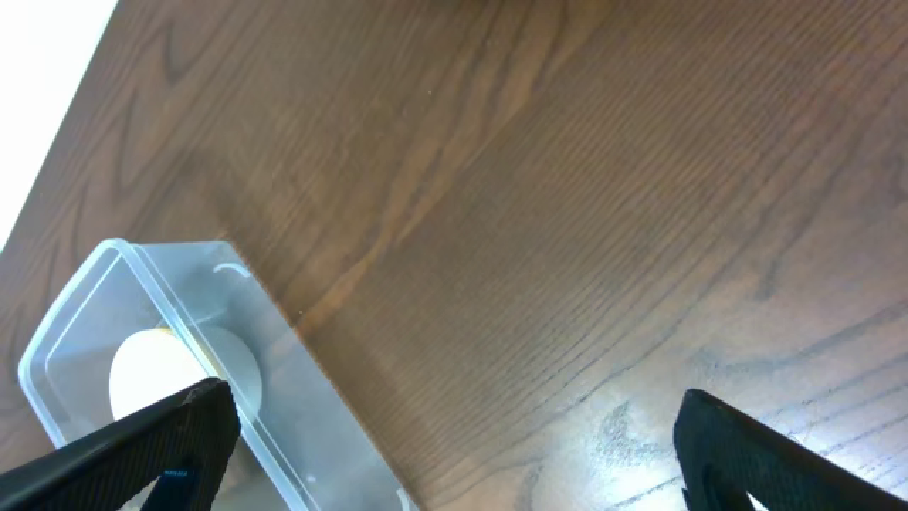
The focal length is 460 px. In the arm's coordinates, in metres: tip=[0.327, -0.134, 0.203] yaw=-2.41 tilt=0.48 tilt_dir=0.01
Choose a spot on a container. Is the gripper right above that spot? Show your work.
Container: pixel (200, 298)
Going straight down, the gripper lands at: (573, 271)
Error right in the picture ≈ -0.310 m
Error up in the picture ≈ -0.041 m
Picture right, in the arm's axes = (cos(yaw), sin(yaw)) = (cos(-2.41), sin(-2.41)) = (-0.744, -0.668)
Picture up, in the arm's axes = (-sin(yaw), cos(yaw)) = (0.668, -0.744)
Move = error right · picture right + error up · picture up = -0.310 · (-0.744, -0.668) + (-0.041) · (0.668, -0.744) = (0.203, 0.238) m
Goal = tip + move = (0.327, -0.134) + (0.203, 0.238) = (0.530, 0.104) m
Length of the move = √(0.203² + 0.238²) = 0.313 m
Lined up (within 0.02 m)? 0.313 ≥ 0.02, so no
